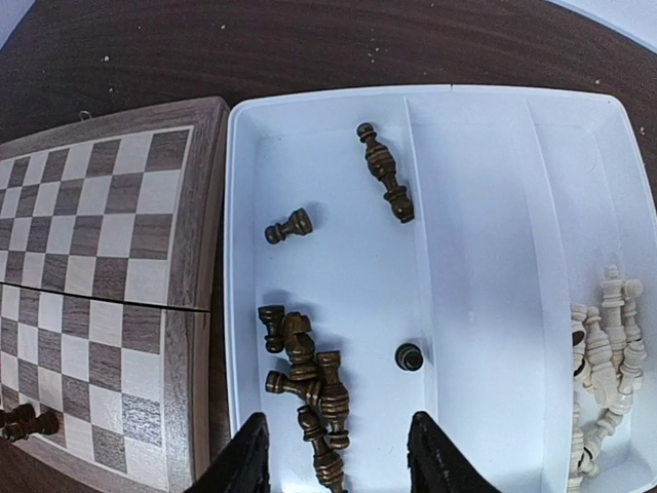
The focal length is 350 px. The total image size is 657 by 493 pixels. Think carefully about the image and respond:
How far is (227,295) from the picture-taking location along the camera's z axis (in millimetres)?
172

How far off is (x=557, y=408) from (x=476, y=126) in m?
0.19

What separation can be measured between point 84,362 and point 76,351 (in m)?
0.01

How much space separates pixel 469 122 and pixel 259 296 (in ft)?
0.59

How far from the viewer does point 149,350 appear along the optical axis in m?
0.18

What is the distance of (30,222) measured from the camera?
0.21 metres

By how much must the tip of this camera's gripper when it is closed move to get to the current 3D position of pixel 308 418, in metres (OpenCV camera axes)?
(-0.016, 0.045, 0.089)

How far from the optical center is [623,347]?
16.2 centimetres

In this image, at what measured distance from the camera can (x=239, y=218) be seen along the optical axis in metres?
0.19

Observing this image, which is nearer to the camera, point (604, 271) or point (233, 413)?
point (233, 413)

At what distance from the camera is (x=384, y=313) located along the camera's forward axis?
0.20m

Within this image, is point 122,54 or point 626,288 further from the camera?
point 122,54

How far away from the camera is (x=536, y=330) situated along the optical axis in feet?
0.62

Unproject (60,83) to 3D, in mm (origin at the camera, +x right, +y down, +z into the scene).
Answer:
(-310, -181, 281)

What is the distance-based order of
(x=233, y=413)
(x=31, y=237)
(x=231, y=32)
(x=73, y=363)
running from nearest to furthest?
(x=233, y=413) → (x=73, y=363) → (x=31, y=237) → (x=231, y=32)

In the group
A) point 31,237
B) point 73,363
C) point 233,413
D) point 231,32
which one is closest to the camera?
point 233,413

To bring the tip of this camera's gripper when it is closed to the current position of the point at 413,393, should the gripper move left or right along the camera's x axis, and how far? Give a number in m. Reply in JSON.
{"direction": "right", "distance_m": 0.045}

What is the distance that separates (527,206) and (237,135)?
0.19 meters

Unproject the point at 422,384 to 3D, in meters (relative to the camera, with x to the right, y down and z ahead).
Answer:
(0.052, 0.083, 0.189)

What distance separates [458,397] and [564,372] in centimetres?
6.6

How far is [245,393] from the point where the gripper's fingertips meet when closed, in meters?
0.10

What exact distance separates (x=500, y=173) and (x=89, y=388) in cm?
31.4

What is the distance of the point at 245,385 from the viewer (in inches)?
6.93

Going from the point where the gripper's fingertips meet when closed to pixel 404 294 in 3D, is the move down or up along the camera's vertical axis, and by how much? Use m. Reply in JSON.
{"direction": "up", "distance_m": 0.025}

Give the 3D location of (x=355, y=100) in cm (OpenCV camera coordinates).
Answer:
(1.3, -8.6, 19.6)

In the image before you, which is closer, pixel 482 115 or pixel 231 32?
pixel 482 115

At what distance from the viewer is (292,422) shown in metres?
0.19
